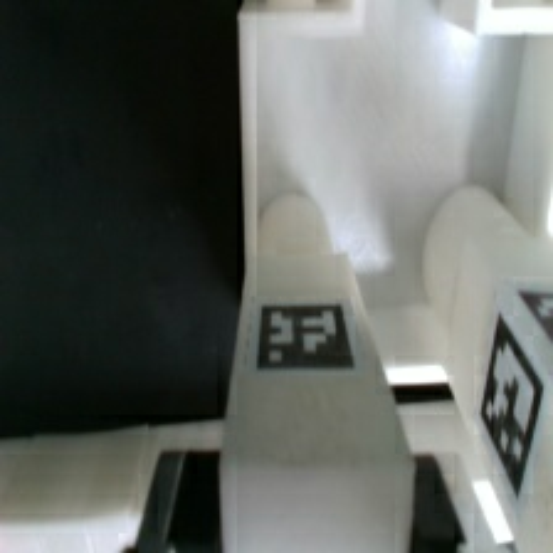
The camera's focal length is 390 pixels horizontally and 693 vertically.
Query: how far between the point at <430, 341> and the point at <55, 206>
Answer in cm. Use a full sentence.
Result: The straight-line distance between the point at <430, 341> and the point at <55, 206> is 14.4 cm.
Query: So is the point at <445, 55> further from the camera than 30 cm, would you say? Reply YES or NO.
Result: NO
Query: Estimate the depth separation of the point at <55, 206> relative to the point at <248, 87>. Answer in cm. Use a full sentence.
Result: From the viewpoint, the point at <55, 206> is farther than the point at <248, 87> by approximately 2.2 cm.
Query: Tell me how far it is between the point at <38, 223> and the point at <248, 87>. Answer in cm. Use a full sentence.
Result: The point at <38, 223> and the point at <248, 87> sit about 8.7 cm from each other.
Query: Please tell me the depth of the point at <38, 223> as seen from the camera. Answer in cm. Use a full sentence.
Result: The camera depth at the point at <38, 223> is 14.8 cm.
